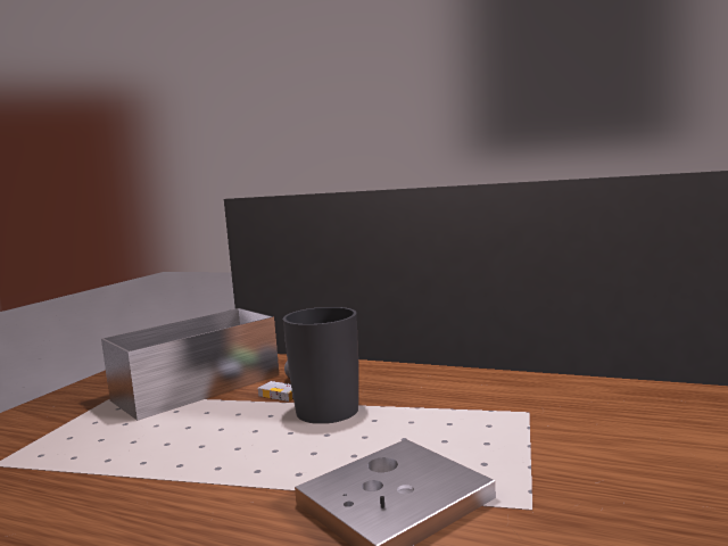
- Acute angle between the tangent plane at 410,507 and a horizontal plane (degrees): 0
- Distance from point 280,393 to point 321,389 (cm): 13.4
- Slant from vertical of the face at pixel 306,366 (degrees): 2
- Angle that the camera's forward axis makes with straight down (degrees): 81
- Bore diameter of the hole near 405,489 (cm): 1.7
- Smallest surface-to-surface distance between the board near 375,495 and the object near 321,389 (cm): 13.5
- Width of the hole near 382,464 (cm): 3.4
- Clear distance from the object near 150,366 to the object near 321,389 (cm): 14.0
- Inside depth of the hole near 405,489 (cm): 0.4
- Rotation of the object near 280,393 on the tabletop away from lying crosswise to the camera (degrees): 31
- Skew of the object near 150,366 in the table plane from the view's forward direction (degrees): 49
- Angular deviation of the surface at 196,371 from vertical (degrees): 0
